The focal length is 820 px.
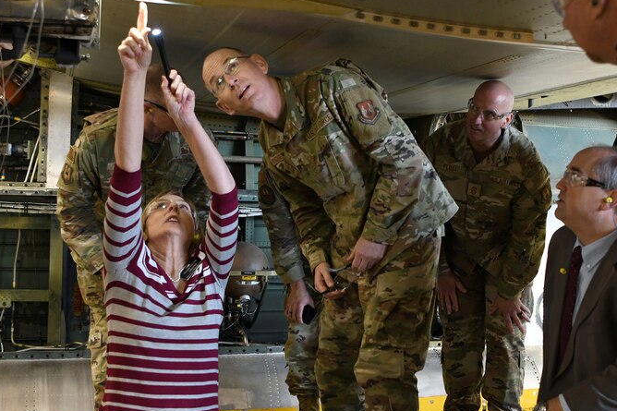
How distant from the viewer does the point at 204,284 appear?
2.75m

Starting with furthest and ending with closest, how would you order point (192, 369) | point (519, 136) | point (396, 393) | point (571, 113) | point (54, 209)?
point (571, 113) > point (54, 209) > point (519, 136) > point (396, 393) > point (192, 369)

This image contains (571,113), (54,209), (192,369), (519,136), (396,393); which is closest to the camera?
(192,369)

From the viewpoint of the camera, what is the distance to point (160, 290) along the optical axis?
2.64 meters

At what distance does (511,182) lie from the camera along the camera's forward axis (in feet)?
14.7

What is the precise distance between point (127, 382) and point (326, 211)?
4.65ft

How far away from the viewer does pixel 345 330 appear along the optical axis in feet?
12.3

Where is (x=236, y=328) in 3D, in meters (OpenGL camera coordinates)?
(-0.62, -1.08, -7.31)

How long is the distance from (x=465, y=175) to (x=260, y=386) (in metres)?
2.10

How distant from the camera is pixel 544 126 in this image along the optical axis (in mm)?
7693

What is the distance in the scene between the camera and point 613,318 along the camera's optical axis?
278cm

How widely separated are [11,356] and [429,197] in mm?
3321

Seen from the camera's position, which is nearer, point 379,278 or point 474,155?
point 379,278

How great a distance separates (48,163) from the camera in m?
6.33

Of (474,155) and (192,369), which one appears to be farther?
(474,155)

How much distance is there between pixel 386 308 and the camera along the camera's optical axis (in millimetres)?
3350

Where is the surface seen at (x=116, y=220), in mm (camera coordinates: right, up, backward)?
(-576, -45, -2545)

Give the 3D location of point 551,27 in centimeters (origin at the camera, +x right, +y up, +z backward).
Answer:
(126, 93, -413)

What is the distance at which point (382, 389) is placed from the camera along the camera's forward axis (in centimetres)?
328

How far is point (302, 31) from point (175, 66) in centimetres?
166

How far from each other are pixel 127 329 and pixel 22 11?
3.86ft

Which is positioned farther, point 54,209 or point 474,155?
point 54,209

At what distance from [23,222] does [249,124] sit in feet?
6.89
